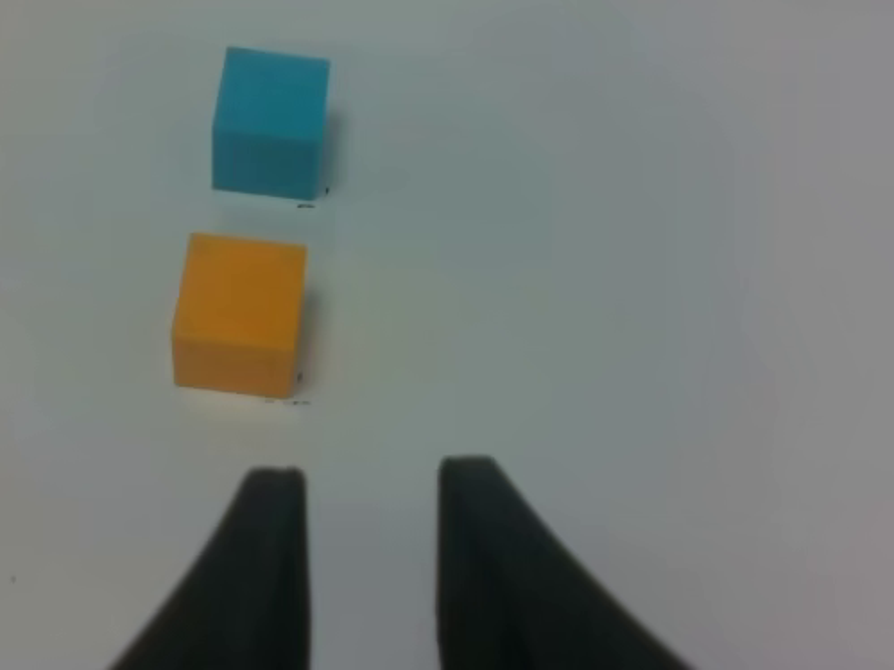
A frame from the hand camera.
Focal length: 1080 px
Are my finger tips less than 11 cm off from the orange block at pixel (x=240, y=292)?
No
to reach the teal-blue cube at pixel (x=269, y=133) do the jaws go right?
No
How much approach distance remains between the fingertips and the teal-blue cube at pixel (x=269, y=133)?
27.9 cm in the pointing direction.
